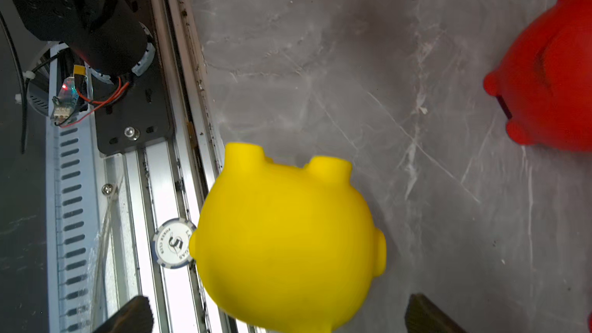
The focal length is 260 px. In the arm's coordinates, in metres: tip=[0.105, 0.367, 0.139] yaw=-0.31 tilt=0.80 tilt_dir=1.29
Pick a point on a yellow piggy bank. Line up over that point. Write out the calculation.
Yellow piggy bank: pixel (288, 246)
Where the gripper would land: (282, 297)
Offset right in the picture ≈ 0.002 m
Offset up in the picture ≈ 0.022 m
Picture right, in the arm's axes = (cos(yaw), sin(yaw)) = (cos(-0.31), sin(-0.31)) = (0.952, -0.305)
Picture up, in the arm's axes = (-sin(yaw), cos(yaw)) = (0.305, 0.952)
Move = offset right × picture right + offset up × picture up = 0.002 × (0.952, -0.305) + 0.022 × (0.305, 0.952) = (0.009, 0.020) m
Goal = tip + move = (0.105, 0.367) + (0.009, 0.020) = (0.114, 0.387) m
Length of the move = √(0.009² + 0.020²) = 0.022 m
Lined up before moving (within 0.02 m)? 0.022 ≥ 0.02, so no
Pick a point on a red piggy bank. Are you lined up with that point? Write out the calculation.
Red piggy bank: pixel (573, 81)
Where the gripper would land: (282, 297)
Offset right in the picture ≈ 0.199 m
Offset up in the picture ≈ 0.126 m
Picture right, in the arm's axes = (cos(yaw), sin(yaw)) = (cos(-0.31), sin(-0.31)) = (0.952, -0.305)
Picture up, in the arm's axes = (-sin(yaw), cos(yaw)) = (0.305, 0.952)
Move = offset right × picture right + offset up × picture up = 0.199 × (0.952, -0.305) + 0.126 × (0.305, 0.952) = (0.228, 0.059) m
Goal = tip + move = (0.105, 0.367) + (0.228, 0.059) = (0.333, 0.426) m
Length of the move = √(0.228² + 0.059²) = 0.236 m
Lined up (within 0.02 m)? 0.236 ≥ 0.02, so no
